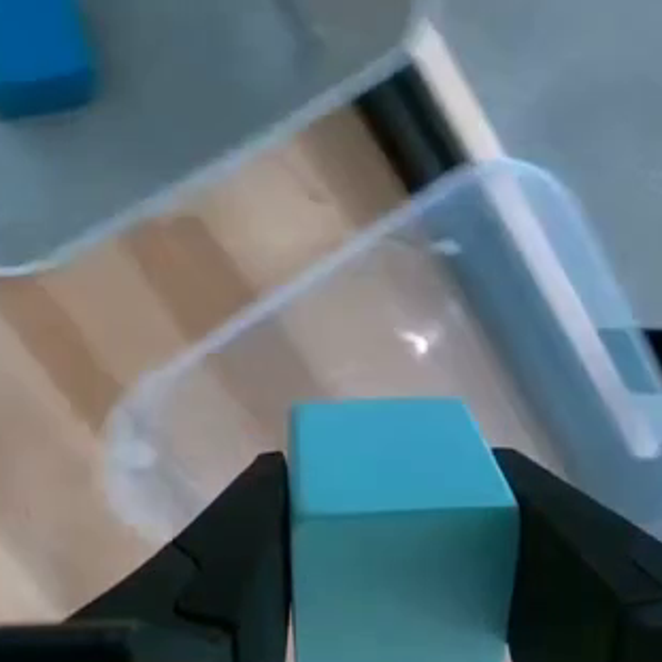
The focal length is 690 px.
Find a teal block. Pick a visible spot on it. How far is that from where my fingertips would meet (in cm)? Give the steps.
Where the fingertips would meet: at (389, 483), depth ~ 10.9 cm
Teal block: at (405, 522), depth ~ 8.4 cm
Forward = object depth - fingertip depth = 8.4 - 10.9 = -2.5 cm
Right of the fingertips ~ 0.0 cm
Down from the fingertips ~ 0.1 cm
Total distance = sqrt(forward**2 + right**2 + down**2) = sqrt((-2.5)**2 + 0.0**2 + 0.1**2) = 2.5 cm
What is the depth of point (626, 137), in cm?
130.2
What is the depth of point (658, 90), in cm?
131.9
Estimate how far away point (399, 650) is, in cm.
9.0
